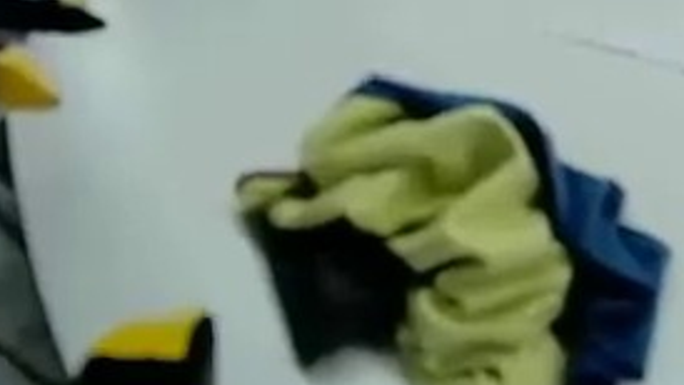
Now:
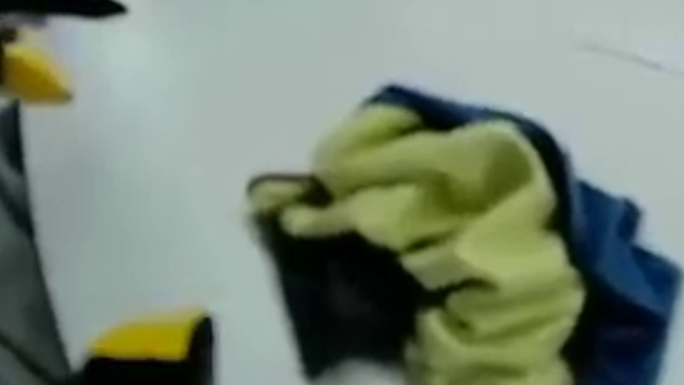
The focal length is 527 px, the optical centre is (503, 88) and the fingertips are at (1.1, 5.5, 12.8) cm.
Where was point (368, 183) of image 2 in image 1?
[354, 171]
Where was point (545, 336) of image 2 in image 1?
[534, 311]
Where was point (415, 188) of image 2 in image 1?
[400, 173]
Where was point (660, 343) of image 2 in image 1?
[650, 316]
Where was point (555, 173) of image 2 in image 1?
[537, 154]
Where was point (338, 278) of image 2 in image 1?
[328, 268]
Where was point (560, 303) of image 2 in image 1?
[547, 279]
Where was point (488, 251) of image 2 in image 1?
[474, 228]
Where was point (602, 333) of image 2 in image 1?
[593, 305]
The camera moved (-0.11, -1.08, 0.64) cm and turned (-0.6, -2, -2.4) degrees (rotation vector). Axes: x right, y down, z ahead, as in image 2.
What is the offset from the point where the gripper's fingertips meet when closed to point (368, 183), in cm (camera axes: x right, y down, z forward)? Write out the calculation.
Match in image 1: (354, 171)
Lens distortion: small
Without the rotation = (354, 171) rotated by (0.6, 2, 2.4) degrees = (371, 159)
Parallax in y = 159 − 183 = -24 px
Pixels from centre = 159 − 88 = 71 px
Depth = (focal length × move down − pixels from centre × move ahead) ÷ parallax = (527 × (-1.08) − 71 × 0.64) ÷ (-24) = (-569.16 − 45.44) ÷ (-24) = -614.6 ÷ (-24) = 25.6 cm
Right of the camera ≈ -6.8 cm
Down from the camera ≈ 4.8 cm
From the fingertips = (right, down, depth) − fingertips = (-6.8, 4.8, 25.6) − (1.1, 5.5, 12.8) = (-7.9, -0.7, 12.8) cm
Between the fingers? no
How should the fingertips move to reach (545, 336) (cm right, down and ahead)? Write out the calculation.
Match in image 1: (534, 311)
Lens distortion: too large to triangulate
Depth ≈ 21.2 cm
Right of the camera ≈ 1.8 cm
Down from the camera ≈ 10.8 cm
From the fingertips = (right, down, depth) − fingertips = (1.8, 10.8, 21.2) − (1.1, 5.5, 12.8) = (0.7, 5.3, 8.4) cm
Between the fingers? no
